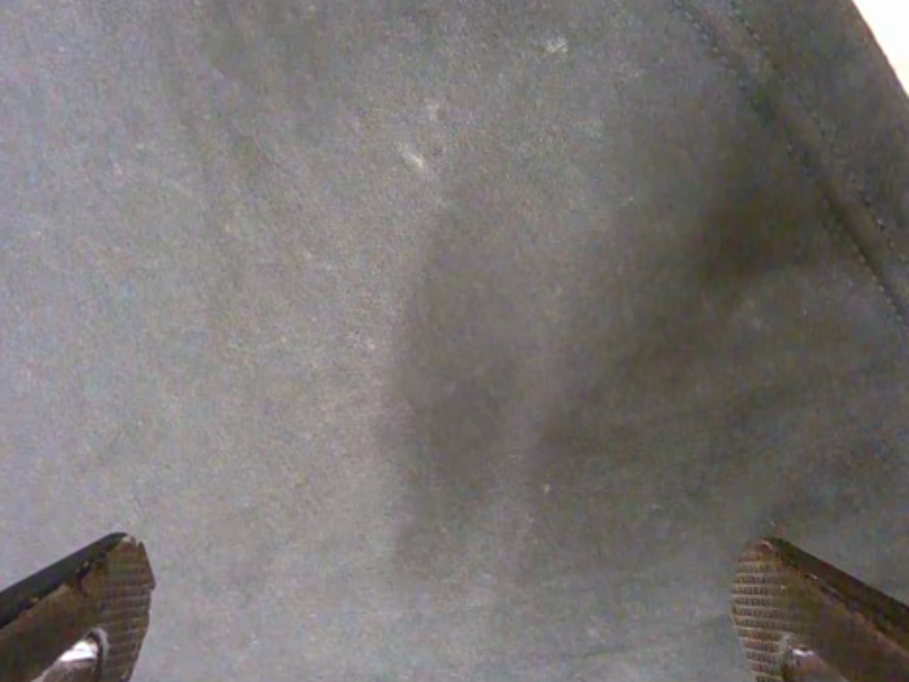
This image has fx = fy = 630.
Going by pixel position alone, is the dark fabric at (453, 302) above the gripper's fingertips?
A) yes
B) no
A)
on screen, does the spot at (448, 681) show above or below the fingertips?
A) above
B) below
B)
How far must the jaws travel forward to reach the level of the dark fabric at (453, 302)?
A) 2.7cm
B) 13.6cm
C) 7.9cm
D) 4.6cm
C)
